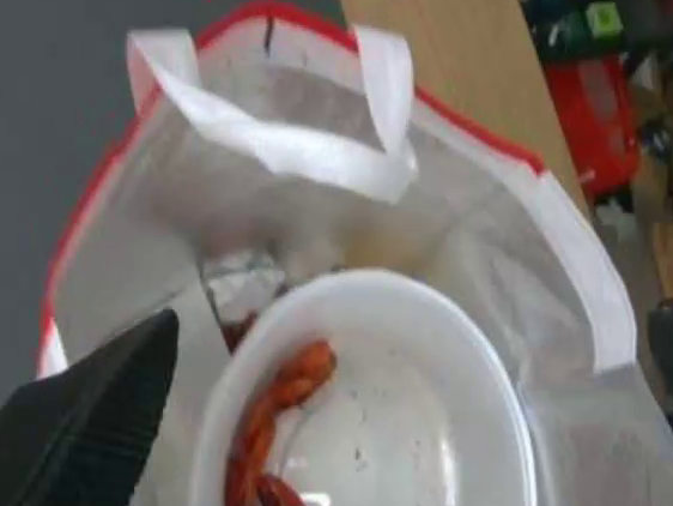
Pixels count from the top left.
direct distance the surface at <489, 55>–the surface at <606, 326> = 0.446 m
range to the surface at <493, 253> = 0.389 m
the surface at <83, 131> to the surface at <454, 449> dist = 0.365 m
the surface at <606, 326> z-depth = 0.307 m
